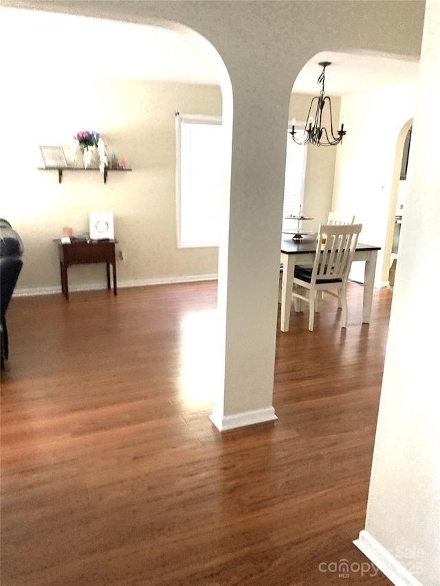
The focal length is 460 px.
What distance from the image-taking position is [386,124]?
5.84m

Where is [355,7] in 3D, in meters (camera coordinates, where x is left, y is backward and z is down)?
(-0.71, -2.41, -1.49)

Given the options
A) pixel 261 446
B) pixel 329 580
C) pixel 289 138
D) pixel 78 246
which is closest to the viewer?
pixel 329 580

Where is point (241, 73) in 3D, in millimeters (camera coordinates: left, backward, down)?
(-107, -2275, -1082)

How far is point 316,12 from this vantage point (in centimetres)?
233

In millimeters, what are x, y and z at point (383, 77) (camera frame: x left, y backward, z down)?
(-1828, -5141, -2400)

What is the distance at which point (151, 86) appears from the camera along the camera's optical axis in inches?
218

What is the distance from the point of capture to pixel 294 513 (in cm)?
207

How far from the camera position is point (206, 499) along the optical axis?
215 centimetres

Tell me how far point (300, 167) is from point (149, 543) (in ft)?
18.7

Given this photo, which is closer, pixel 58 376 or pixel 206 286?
pixel 58 376

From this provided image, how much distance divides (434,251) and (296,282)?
10.1 ft

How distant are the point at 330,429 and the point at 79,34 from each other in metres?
3.45

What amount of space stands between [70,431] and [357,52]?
2723 millimetres

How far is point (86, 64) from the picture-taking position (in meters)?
4.71

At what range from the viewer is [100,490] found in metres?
2.19

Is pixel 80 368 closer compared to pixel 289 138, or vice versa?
pixel 80 368

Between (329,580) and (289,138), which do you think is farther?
(289,138)

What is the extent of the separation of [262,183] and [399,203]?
5.47m

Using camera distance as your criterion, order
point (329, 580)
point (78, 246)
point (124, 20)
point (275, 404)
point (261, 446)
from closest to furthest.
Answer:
point (329, 580) → point (124, 20) → point (261, 446) → point (275, 404) → point (78, 246)

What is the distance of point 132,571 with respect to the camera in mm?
1757

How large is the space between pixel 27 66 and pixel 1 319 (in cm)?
296

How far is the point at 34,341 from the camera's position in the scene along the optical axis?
405 cm
